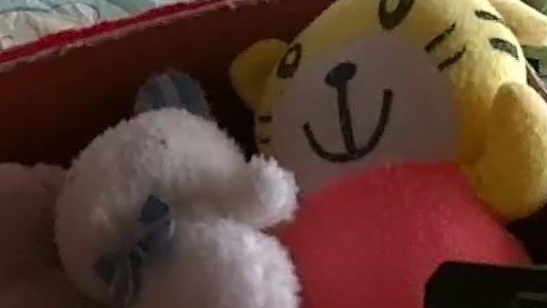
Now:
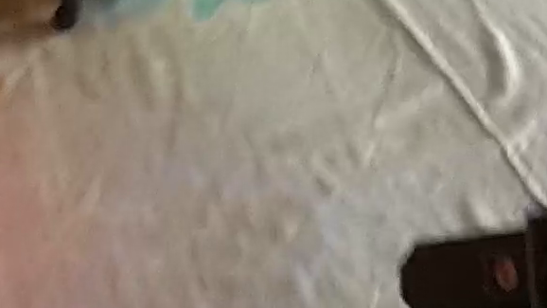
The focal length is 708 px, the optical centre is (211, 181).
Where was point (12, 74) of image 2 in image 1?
hidden
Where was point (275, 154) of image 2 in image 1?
out of view
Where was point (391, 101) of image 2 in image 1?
out of view
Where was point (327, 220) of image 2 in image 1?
out of view
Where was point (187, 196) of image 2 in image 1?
out of view
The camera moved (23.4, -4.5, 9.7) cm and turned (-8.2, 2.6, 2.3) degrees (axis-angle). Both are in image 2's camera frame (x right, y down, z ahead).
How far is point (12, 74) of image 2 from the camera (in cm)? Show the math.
In image 1: hidden, so can't triangulate
Depth ≈ 30.3 cm
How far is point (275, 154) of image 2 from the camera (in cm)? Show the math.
In image 1: out of view, so can't triangulate
Depth ≈ 26.2 cm
